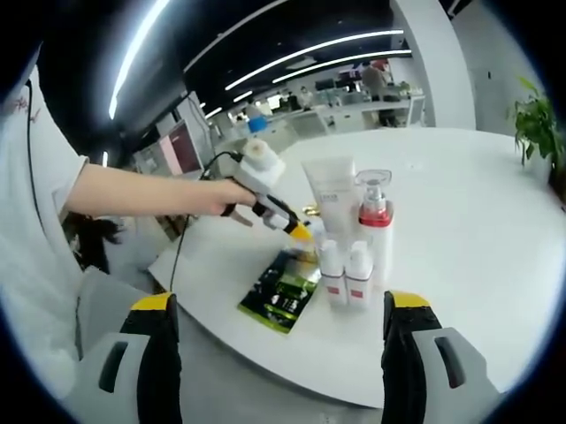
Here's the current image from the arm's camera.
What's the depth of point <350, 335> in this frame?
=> Somewhere near 0.2 metres.
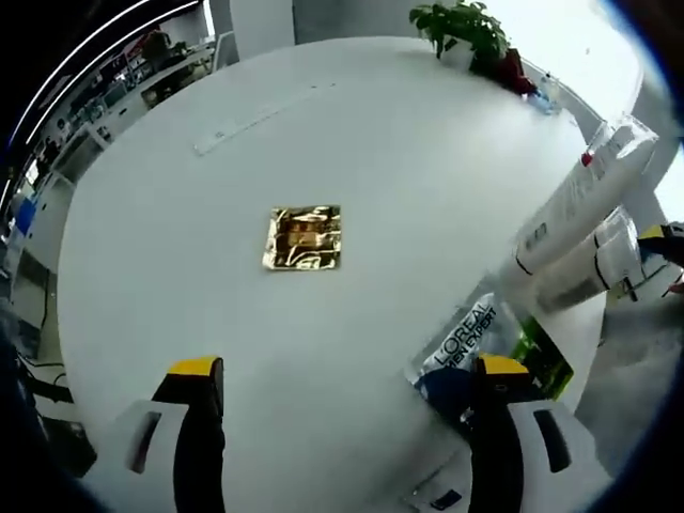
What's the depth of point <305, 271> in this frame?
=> Somewhere near 0.2 metres.
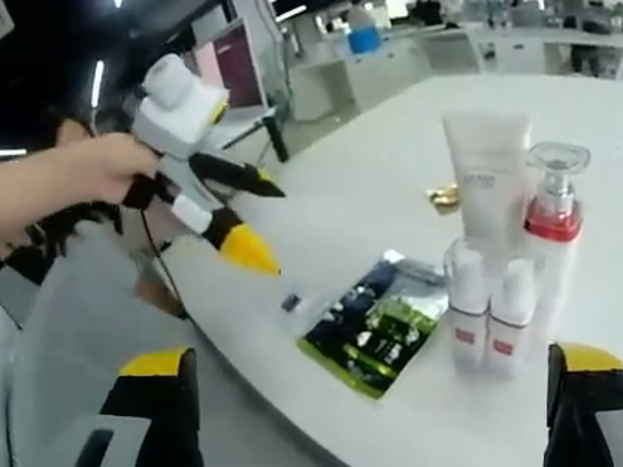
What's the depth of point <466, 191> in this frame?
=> Somewhere near 0.2 metres.
